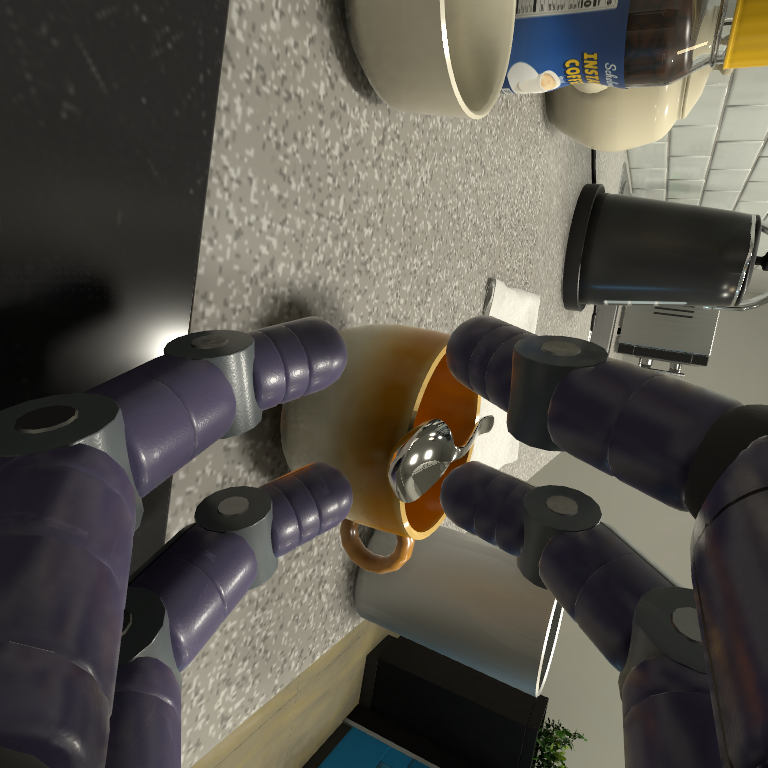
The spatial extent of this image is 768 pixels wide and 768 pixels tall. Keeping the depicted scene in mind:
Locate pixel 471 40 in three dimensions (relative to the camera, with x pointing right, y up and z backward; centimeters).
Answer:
(4.2, 16.5, -26.2)

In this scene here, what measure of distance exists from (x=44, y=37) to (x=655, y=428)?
0.459ft

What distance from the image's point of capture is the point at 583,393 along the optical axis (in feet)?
0.336

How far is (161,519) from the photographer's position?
0.163 metres

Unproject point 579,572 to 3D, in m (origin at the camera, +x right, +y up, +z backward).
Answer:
(0.043, -0.042, -0.121)

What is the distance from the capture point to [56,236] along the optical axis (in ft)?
0.396

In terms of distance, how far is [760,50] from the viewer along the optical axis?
29.0cm

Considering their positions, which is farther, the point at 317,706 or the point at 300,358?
the point at 317,706

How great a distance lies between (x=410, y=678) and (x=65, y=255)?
2.986m

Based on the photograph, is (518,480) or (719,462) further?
(518,480)

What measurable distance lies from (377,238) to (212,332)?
0.562 ft

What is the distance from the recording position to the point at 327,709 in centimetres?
252.2

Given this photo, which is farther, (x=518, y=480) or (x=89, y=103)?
(x=518, y=480)

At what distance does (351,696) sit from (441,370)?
9.683ft

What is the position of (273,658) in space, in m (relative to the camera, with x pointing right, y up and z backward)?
(-0.054, -0.135, -0.269)

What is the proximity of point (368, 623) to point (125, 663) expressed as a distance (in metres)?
2.911

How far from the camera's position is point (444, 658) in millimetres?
2868

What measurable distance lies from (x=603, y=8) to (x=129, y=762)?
37.7 cm

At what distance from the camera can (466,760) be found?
8.450 ft

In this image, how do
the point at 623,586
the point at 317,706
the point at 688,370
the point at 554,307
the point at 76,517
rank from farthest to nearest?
the point at 688,370 > the point at 317,706 > the point at 554,307 > the point at 623,586 > the point at 76,517

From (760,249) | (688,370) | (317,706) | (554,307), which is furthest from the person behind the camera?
(688,370)

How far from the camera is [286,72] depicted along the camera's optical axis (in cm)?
20.0

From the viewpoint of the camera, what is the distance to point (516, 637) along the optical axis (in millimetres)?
287
